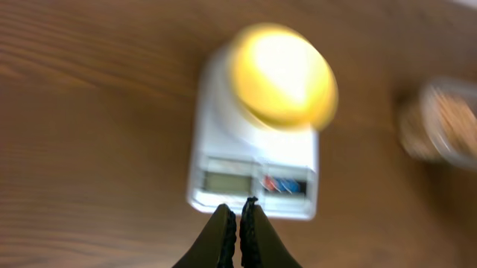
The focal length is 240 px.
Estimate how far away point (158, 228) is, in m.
0.263
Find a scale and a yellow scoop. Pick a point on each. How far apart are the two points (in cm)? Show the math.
Scale: at (254, 160), depth ≈ 29.1 cm
Yellow scoop: at (284, 84), depth ≈ 30.0 cm
Difference in the image plane ≈ 10.0 cm
Depth difference = 30.0 - 29.1 = 0.9 cm
Distance = sqrt(difference in the image plane^2 + depth difference^2) = sqrt(10.0^2 + 0.9^2) = 10.0 cm
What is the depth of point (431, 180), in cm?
39.2
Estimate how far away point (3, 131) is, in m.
0.245
